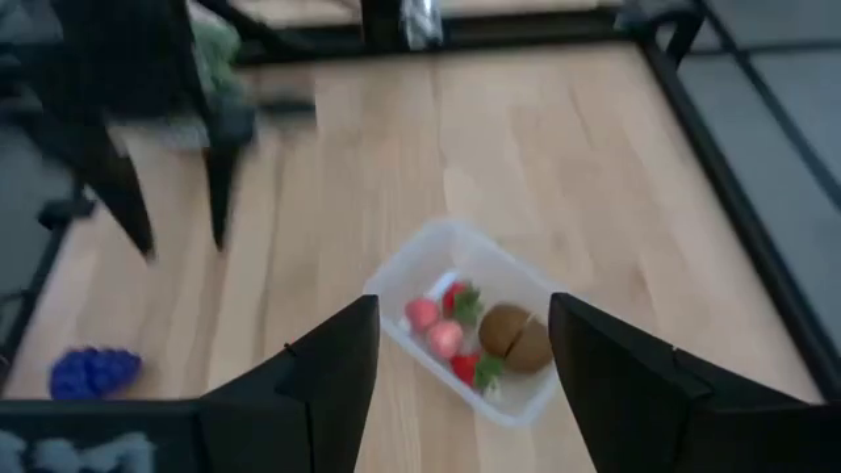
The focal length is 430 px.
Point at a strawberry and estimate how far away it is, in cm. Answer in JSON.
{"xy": [477, 368], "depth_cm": 34.8}
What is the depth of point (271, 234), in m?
0.458
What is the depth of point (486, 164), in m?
0.501
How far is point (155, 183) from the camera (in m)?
0.498
